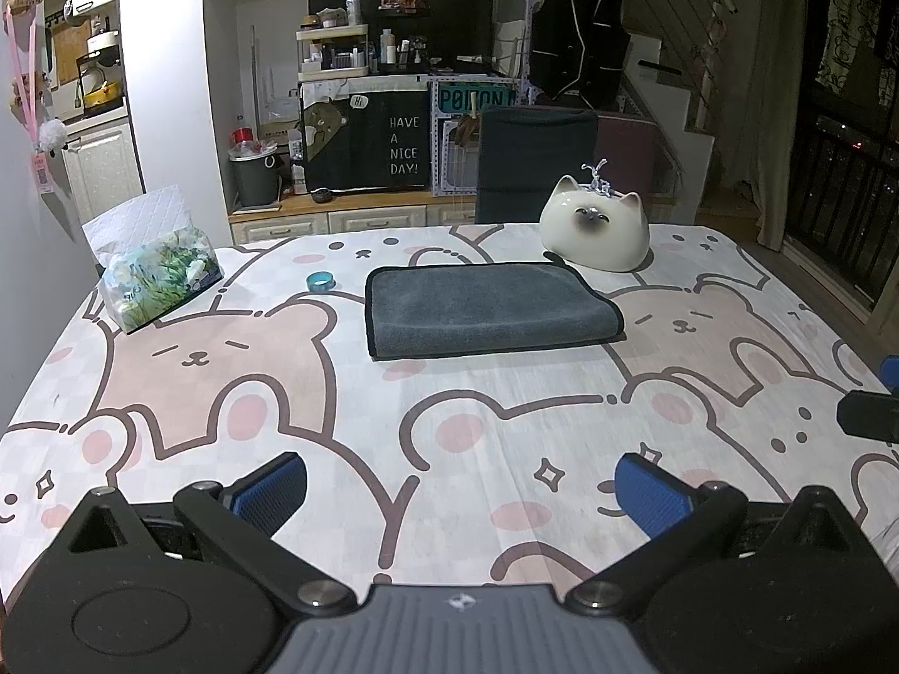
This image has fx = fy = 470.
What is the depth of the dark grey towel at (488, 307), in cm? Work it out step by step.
Actual size: about 30.2 cm
Endpoints: (365, 314), (611, 302)
Size in pixels = sqrt((611 - 365)^2 + (314 - 302)^2) = 246 px
Depth = focal length * actual size / size in pixels = 470 * 30.2 / 246 = 57.7 cm
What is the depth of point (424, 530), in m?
0.35
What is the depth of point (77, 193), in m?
1.76
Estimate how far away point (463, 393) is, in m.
0.48
